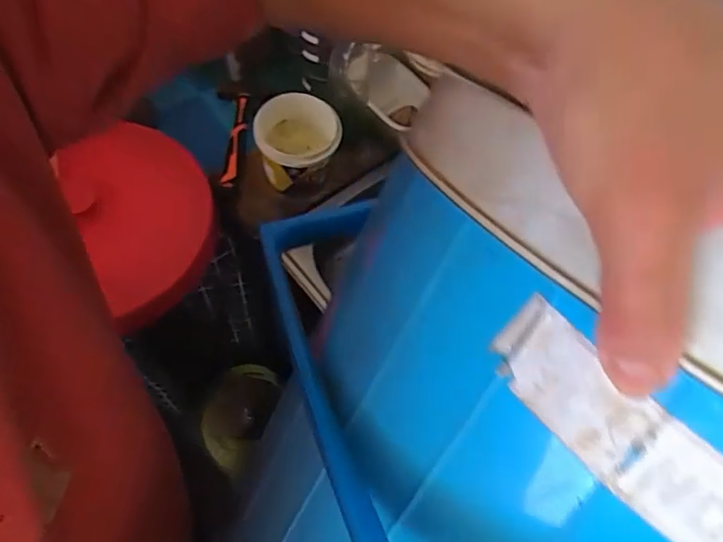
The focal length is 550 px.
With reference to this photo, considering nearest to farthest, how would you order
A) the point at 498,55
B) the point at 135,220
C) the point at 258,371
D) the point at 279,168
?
1. the point at 498,55
2. the point at 279,168
3. the point at 135,220
4. the point at 258,371

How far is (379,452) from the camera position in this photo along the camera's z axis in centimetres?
23.9

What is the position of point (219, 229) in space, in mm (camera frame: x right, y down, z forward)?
(-265, -78, 1028)

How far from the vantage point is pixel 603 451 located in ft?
0.59

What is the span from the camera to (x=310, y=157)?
0.88 m

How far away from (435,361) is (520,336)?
46 millimetres

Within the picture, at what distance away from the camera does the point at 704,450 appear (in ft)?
0.55

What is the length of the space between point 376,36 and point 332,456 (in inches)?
7.94

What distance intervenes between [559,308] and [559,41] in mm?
83

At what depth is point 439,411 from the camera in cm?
22.2

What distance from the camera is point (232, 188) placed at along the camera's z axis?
95.8 centimetres

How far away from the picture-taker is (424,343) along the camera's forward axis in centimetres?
23.8

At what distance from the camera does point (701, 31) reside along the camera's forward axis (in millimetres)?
126

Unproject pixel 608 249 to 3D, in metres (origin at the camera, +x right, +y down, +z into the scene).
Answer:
(0.068, -0.006, 0.153)

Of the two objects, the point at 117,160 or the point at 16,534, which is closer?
the point at 16,534

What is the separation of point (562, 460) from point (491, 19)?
0.15m

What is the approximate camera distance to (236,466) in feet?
3.97

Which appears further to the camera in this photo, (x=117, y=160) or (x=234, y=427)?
(x=234, y=427)

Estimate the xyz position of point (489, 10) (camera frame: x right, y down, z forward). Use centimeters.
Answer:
(4.0, -8.2, 17.4)

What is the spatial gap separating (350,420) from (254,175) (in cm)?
78.6

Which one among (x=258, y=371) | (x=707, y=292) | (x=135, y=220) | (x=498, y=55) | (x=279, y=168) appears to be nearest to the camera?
(x=707, y=292)

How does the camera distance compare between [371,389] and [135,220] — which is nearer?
[371,389]

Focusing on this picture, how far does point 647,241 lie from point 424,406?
11.8 centimetres
